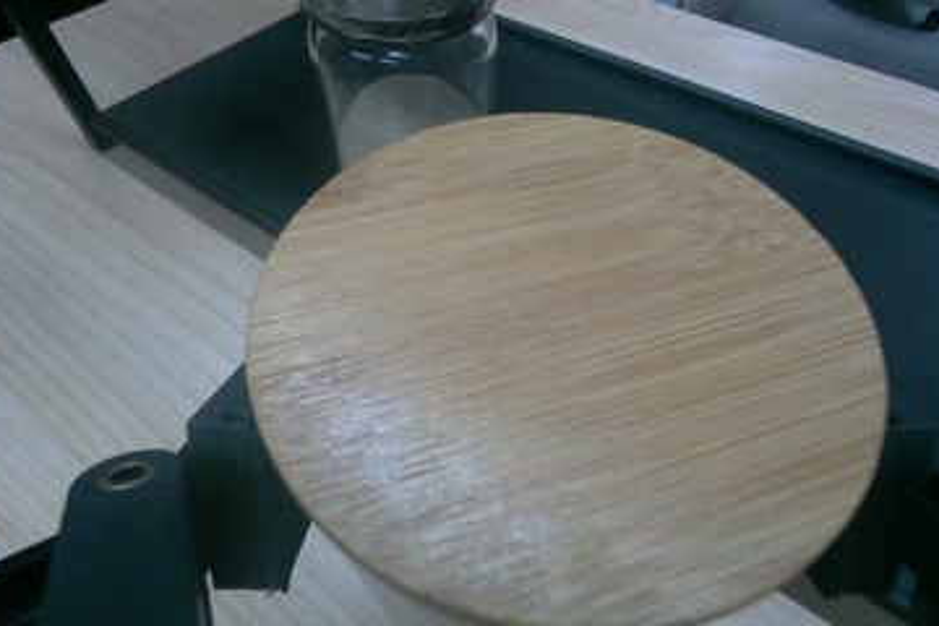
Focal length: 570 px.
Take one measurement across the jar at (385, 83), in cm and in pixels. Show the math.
Physical size ~ 5.3 cm
Opposite edges: (322, 83), (494, 83)
Apparent size = 494 - 322 = 172 px
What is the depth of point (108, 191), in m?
0.262
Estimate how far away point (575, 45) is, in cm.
31.0
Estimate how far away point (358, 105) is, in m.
0.169
